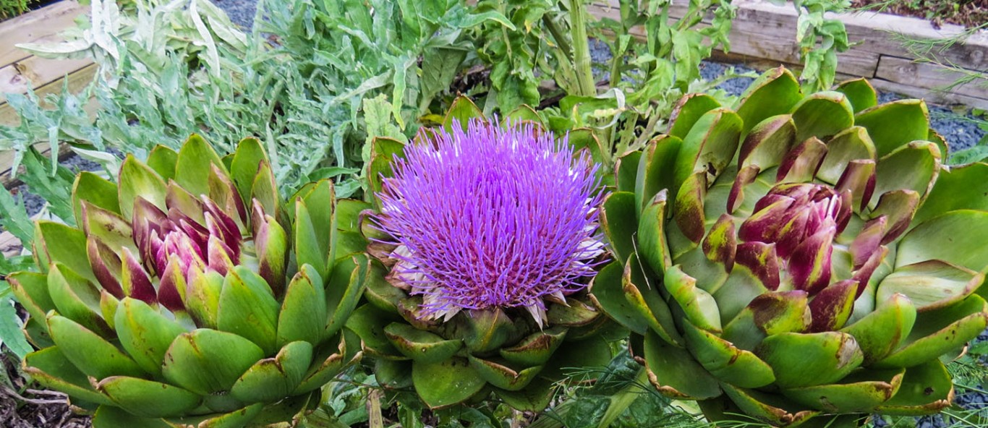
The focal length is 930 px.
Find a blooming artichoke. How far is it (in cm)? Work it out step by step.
Location: (480, 261)
Opposite edges: (477, 110), (477, 397)
Size in pixels = 397 - 110 = 287 px
Physical size ≈ 16.0 cm
Depth = focal length · physical size / size in pixels = 930 · 16.0 / 287 = 51.8 cm
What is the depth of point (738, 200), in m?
0.487
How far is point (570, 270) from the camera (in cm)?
51.8
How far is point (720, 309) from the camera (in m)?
0.475
